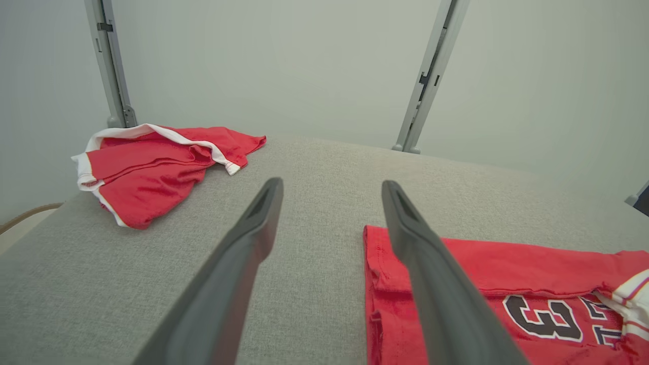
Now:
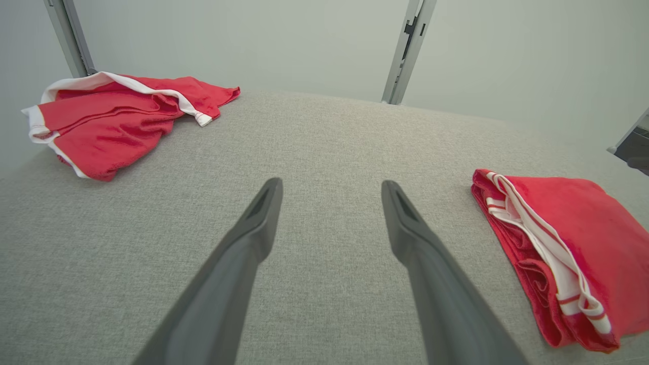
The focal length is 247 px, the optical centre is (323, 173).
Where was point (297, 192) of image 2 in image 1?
[319, 247]
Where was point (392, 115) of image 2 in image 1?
[408, 166]
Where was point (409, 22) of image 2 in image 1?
[424, 74]
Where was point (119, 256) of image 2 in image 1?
[151, 308]
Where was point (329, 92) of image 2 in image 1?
[346, 134]
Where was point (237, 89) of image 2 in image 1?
[263, 138]
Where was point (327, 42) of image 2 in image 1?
[345, 90]
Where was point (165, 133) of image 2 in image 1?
[197, 181]
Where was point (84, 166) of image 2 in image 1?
[125, 215]
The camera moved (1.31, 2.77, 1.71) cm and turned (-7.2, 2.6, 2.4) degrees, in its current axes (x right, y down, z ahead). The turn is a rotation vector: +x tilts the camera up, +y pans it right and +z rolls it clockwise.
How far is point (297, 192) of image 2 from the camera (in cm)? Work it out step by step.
Same point in image 1: (319, 247)
Lens distortion: small
With the camera's turn undone = (319, 247) rotated by (7.2, -2.6, -2.4) degrees = (310, 215)
Disparity in y = 215 - 192 = 23 px
Pixels from centre = 215 - 173 = 42 px
Depth = (focal length * move down - pixels from centre * move ahead) / disparity = (247 * 2.77 - 42 * 1.71) / 23 = (684.19 - 71.82) / 23 = 612.37 / 23 = 26.6 cm
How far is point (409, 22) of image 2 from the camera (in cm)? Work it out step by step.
Same point in image 1: (424, 74)
Lens distortion: small
With the camera's turn undone = (424, 74) rotated by (7.2, -2.6, -2.4) degrees = (412, 34)
Disparity in y = 34 - 22 = 12 px
Pixels from centre = 34 - 173 = -139 px
Depth = (focal length * move down - pixels from centre * move ahead) / disparity = (247 * 2.77 - (-139) * 1.71) / 12 = (684.19 - (-237.69)) / 12 = 921.88 / 12 = 76.8 cm
